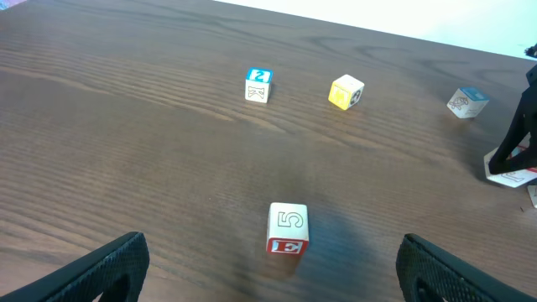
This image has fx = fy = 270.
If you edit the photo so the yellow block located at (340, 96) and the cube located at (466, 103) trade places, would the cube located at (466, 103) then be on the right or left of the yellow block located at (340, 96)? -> left
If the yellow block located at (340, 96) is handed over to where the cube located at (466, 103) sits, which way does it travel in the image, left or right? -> right
